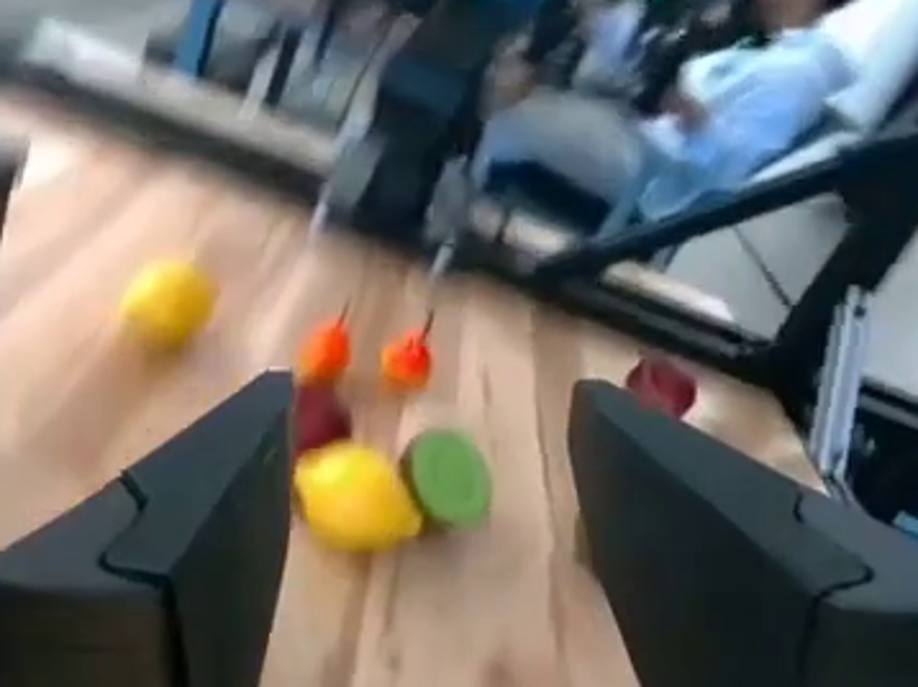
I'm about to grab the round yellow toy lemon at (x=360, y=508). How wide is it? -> 1.8 in
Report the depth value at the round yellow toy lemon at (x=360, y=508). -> 14.8 in
